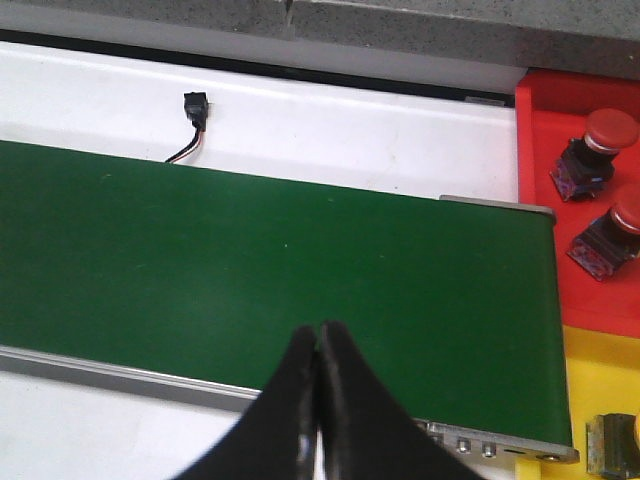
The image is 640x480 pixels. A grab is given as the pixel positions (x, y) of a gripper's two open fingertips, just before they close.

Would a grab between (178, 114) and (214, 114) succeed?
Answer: Yes

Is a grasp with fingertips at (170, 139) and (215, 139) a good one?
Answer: No

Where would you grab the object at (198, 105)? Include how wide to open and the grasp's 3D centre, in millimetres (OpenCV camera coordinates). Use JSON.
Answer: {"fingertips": [[174, 114], [218, 112]], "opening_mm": 42, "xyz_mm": [-116, -111, 476]}

